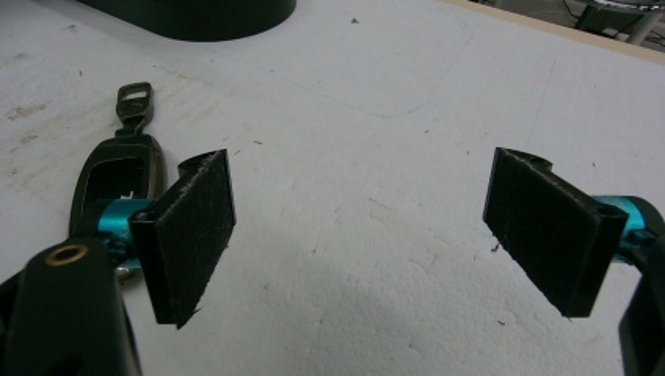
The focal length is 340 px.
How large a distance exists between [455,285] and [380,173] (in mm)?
73

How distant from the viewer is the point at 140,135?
186 mm

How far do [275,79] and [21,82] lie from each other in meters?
0.177

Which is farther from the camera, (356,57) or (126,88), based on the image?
(356,57)

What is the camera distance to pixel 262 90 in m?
0.241

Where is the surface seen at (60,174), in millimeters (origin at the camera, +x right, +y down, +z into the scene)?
(-149, -7, 185)

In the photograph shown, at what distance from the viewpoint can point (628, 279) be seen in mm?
158

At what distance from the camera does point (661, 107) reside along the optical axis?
0.248 meters

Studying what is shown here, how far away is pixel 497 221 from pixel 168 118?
0.201 m

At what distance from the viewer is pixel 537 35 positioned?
0.312m

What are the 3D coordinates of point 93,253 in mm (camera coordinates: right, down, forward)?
(-44, 12, 63)

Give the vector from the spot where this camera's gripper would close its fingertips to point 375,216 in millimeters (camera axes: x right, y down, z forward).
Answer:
(14, 9, 63)

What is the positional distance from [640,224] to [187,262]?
10.3 centimetres

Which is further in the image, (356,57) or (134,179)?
(356,57)

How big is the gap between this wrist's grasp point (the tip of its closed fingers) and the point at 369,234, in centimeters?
6.0

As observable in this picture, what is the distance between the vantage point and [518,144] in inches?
8.49

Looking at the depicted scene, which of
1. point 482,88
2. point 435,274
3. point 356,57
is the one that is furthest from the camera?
point 356,57

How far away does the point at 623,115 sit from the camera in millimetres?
241

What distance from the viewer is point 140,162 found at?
0.173 m

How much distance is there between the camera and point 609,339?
0.461ft

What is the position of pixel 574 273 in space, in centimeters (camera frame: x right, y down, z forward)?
(5.4, 1.9, 7.6)

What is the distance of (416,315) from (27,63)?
0.321 m

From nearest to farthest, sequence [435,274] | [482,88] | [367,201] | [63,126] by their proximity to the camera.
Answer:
[435,274] < [367,201] < [63,126] < [482,88]

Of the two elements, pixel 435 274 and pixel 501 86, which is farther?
pixel 501 86

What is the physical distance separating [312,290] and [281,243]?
0.028m

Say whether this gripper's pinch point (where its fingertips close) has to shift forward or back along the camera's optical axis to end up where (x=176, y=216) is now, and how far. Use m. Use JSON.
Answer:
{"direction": "back", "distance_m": 0.038}

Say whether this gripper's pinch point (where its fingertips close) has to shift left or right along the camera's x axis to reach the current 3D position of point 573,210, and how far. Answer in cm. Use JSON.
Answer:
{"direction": "right", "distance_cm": 4.5}
